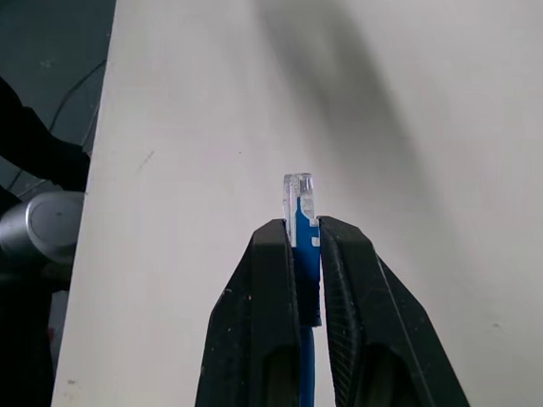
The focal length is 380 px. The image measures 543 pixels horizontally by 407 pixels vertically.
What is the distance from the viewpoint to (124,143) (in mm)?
236

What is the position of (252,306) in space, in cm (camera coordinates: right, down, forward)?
(-0.3, 1.7, 6.4)

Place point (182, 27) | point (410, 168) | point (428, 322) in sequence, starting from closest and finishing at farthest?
point (428, 322), point (410, 168), point (182, 27)

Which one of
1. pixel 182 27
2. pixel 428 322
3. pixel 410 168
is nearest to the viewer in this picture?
pixel 428 322

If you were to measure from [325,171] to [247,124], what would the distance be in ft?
0.19

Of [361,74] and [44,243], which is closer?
[361,74]

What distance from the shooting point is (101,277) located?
20.2 centimetres

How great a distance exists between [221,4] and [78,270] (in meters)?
0.21

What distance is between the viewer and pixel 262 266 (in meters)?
0.07

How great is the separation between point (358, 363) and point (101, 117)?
0.797ft

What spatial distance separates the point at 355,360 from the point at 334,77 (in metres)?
0.19

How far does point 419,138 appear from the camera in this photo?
7.69 inches

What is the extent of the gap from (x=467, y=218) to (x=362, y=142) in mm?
64

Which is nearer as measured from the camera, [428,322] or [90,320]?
[428,322]

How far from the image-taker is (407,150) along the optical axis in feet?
0.64

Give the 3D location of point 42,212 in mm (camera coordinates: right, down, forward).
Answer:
(-233, 8, 375)

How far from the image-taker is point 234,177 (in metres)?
0.21

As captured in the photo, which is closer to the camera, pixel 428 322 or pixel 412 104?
pixel 428 322

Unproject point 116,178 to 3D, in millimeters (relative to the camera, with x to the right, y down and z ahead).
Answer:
(-94, -15, 226)

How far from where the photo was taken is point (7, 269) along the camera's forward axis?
0.35 meters

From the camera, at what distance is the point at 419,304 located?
0.07 meters

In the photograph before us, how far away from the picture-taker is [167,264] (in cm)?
19.6
